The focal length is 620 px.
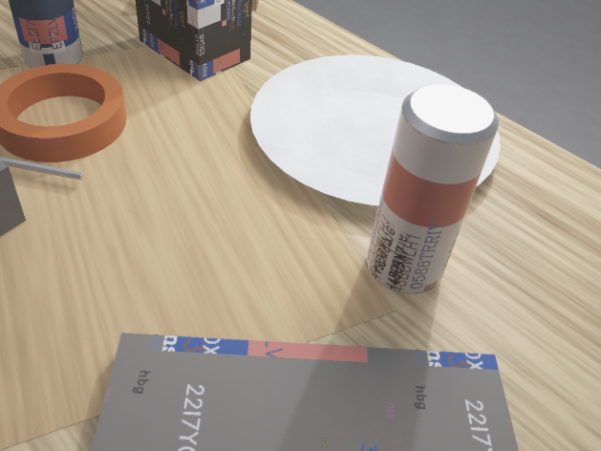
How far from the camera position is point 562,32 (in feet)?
8.044

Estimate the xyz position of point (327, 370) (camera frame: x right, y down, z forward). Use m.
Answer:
(0.015, 0.082, 0.353)

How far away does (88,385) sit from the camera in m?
0.353

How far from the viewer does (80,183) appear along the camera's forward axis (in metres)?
0.466

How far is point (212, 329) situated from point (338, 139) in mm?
212

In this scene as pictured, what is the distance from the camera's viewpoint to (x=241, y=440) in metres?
0.321

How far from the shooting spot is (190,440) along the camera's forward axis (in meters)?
0.319

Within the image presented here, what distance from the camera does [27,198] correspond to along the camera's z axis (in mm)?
451

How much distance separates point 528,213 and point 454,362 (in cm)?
17.3

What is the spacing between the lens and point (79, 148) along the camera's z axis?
0.479 metres

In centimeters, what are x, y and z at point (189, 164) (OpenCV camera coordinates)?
(-8.8, -4.8, 49.1)

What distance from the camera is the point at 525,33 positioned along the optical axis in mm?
2417

